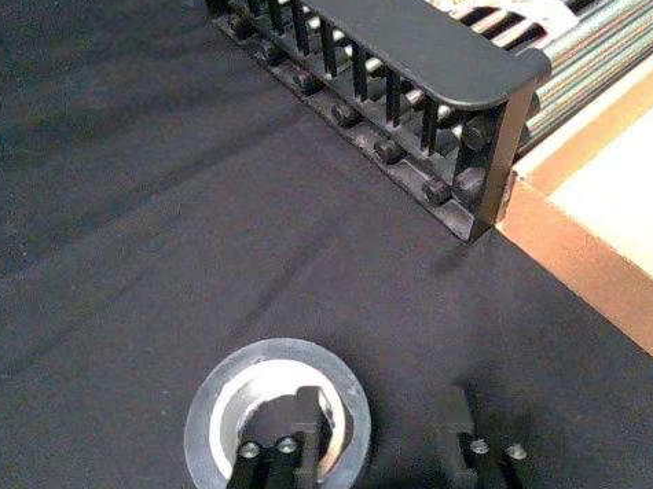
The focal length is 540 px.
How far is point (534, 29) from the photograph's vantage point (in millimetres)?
285

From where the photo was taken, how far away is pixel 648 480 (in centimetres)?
17.2

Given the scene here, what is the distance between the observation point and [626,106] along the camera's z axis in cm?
23.0

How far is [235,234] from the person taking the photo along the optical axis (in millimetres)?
245

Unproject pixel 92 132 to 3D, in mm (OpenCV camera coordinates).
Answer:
(-122, -59, 291)

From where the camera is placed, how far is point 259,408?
0.192 metres

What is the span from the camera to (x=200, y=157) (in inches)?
10.76

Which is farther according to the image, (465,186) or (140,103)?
(140,103)

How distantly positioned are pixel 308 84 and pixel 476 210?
0.119 meters

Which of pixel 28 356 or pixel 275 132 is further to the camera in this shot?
pixel 275 132

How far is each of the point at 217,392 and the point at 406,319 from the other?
0.252ft

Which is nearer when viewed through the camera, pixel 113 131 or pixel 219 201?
pixel 219 201

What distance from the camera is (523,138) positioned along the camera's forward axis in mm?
197

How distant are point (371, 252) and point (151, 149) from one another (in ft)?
0.421

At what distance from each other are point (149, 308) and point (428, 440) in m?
0.124

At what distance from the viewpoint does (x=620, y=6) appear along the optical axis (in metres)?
0.189

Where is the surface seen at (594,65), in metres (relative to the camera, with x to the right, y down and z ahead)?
(0.104, -0.070, 0.203)

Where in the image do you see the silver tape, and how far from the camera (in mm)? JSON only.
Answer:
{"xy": [278, 416], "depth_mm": 191}
